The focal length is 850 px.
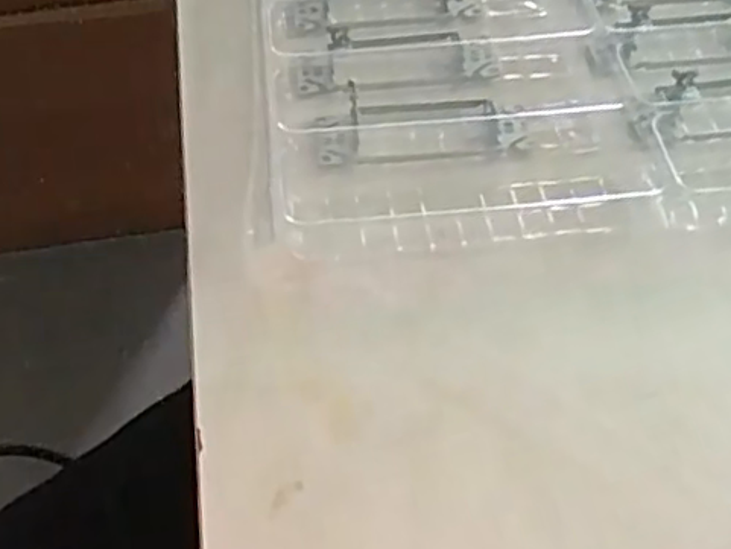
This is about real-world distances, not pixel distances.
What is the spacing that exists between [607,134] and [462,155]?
7.1cm

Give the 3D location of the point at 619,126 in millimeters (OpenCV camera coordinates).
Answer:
(122, -72, 407)

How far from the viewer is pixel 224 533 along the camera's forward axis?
1.021 feet

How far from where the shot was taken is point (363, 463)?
32.5 centimetres

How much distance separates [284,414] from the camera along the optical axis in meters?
0.34

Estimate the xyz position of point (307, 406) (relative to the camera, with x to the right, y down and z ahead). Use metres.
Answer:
(-0.023, 0.050, 0.338)

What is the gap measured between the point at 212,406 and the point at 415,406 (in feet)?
0.26

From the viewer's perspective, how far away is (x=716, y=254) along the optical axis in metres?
0.38

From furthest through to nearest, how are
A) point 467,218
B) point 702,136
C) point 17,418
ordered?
1. point 17,418
2. point 702,136
3. point 467,218

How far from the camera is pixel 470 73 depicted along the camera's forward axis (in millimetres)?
433

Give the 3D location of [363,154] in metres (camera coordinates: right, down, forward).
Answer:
(-0.001, -0.057, 0.400)

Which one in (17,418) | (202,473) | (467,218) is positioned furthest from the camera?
(17,418)

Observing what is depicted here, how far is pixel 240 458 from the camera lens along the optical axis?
326 millimetres

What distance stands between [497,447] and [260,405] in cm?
9.1

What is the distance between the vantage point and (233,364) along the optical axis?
1.131ft

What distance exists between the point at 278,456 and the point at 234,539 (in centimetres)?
3.3

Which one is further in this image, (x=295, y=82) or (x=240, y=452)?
(x=295, y=82)

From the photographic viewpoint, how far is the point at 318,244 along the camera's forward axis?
368mm

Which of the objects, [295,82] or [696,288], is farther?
[295,82]

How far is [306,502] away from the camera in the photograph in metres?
0.32

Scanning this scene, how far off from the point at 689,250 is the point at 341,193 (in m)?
0.16

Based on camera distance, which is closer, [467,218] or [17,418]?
[467,218]

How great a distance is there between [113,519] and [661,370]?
10.93 inches
